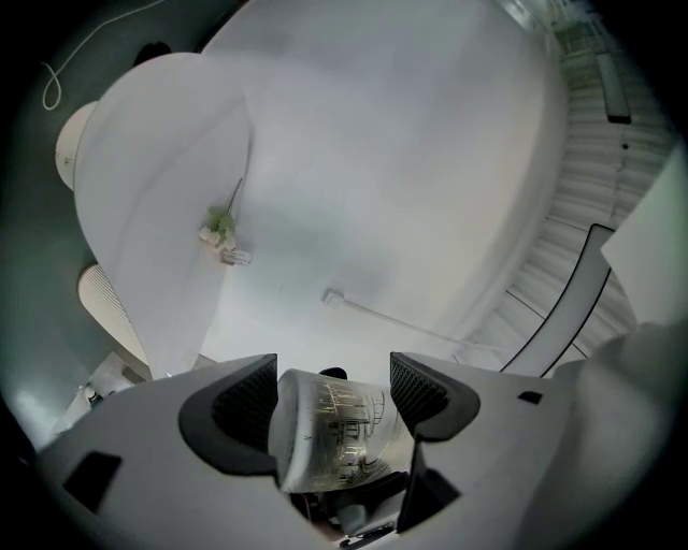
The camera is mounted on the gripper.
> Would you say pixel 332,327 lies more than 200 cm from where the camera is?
no
